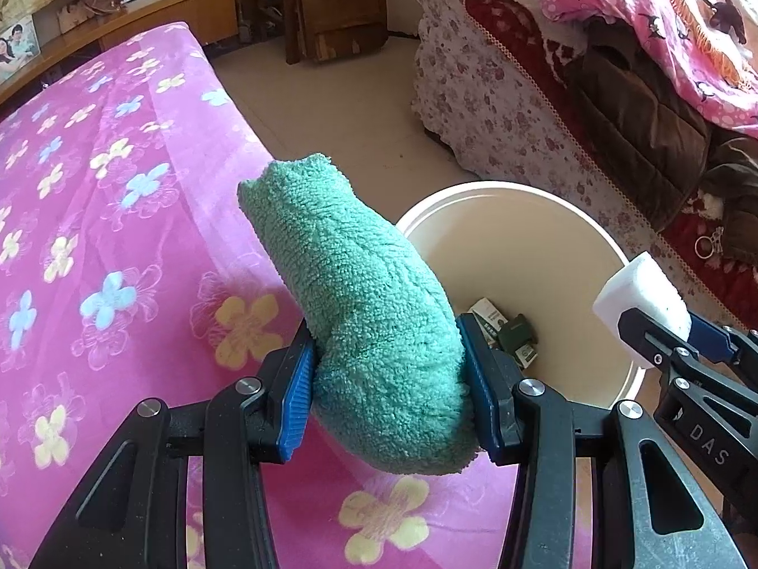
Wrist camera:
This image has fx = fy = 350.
To fit around the rolled green towel, the fingers should spread 4.2 centimetres.
Measured from the camera, the rolled green towel is 9.3 centimetres away.
